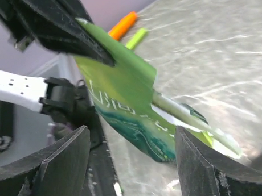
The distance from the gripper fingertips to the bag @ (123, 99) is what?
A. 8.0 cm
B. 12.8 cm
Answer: B.
